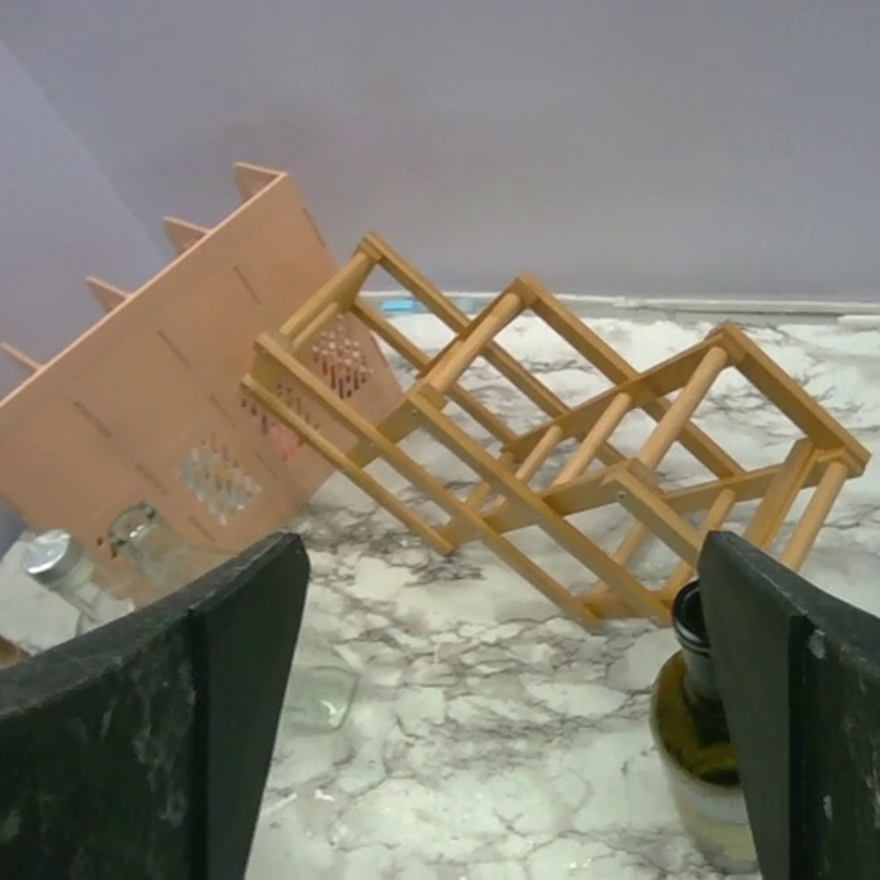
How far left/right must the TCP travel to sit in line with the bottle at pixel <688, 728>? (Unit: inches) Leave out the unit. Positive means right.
3.0

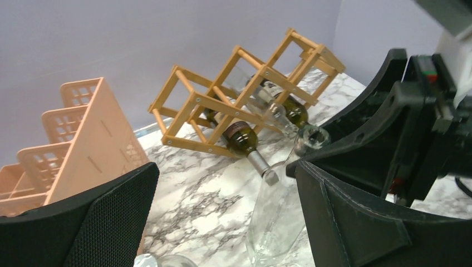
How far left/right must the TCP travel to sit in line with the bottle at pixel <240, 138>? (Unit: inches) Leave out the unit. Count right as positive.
0.5

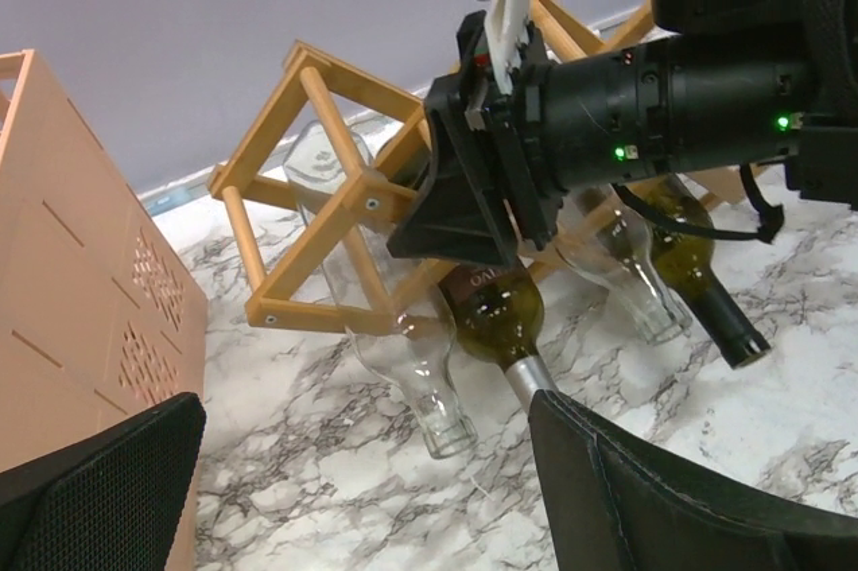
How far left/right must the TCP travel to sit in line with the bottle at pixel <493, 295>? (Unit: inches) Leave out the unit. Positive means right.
3.1

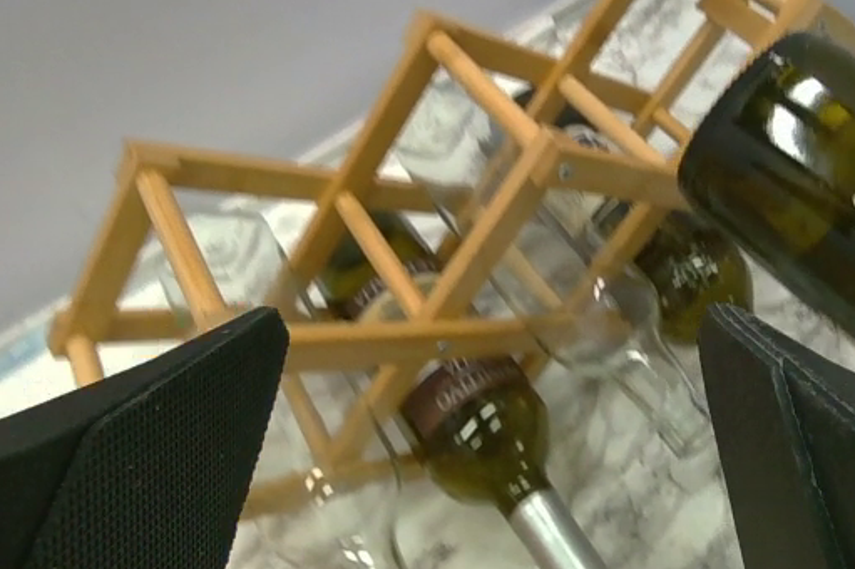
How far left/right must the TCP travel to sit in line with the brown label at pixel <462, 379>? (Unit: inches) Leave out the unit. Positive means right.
-1.0

